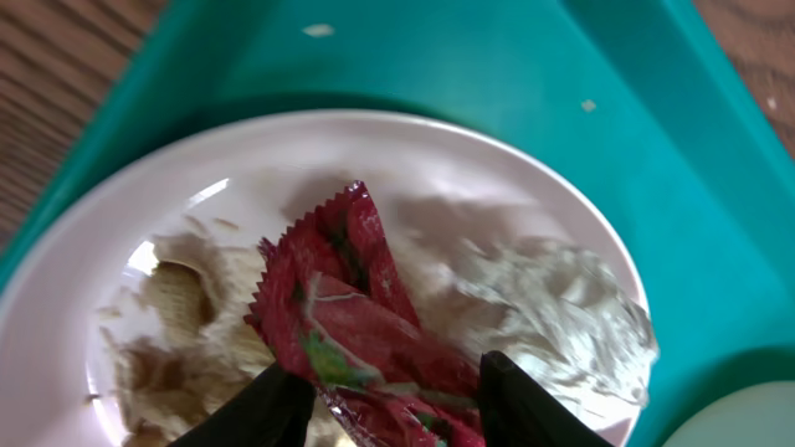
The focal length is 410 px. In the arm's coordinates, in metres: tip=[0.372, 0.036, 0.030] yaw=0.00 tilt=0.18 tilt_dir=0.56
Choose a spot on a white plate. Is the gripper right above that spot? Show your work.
White plate: at (250, 173)
Where the gripper would land: (395, 367)
Gap right in the image ≈ -0.033 m
Gap up in the image ≈ 0.041 m
Image right, in the arm's axes = (cos(yaw), sin(yaw)) = (cos(0.00), sin(0.00)) = (1.000, 0.000)
Image up, in the arm's axes = (-sin(yaw), cos(yaw)) = (0.000, 1.000)
Move = gap right × image right + gap up × image up = -0.033 × (1.000, 0.000) + 0.041 × (0.000, 1.000) = (-0.033, 0.041) m
New position = tip + move = (0.372, 0.036) + (-0.033, 0.041) = (0.339, 0.077) m
Distance to move = √((-0.033)² + 0.041²) = 0.053 m
Lined up (within 0.02 m)? 0.053 ≥ 0.02, so no
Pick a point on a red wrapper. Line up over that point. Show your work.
Red wrapper: at (332, 318)
Where the gripper would land: (395, 367)
Gap right in the image ≈ -0.014 m
Gap up in the image ≈ 0.017 m
Image right, in the arm's axes = (cos(yaw), sin(yaw)) = (cos(0.00), sin(0.00)) = (1.000, 0.000)
Image up, in the arm's axes = (-sin(yaw), cos(yaw)) = (0.000, 1.000)
Move = gap right × image right + gap up × image up = -0.014 × (1.000, 0.000) + 0.017 × (0.000, 1.000) = (-0.014, 0.017) m
New position = tip + move = (0.372, 0.036) + (-0.014, 0.017) = (0.358, 0.053) m
Distance to move = √((-0.014)² + 0.017²) = 0.022 m
Lined up already (within 0.02 m)? 0.022 ≥ 0.02, so no
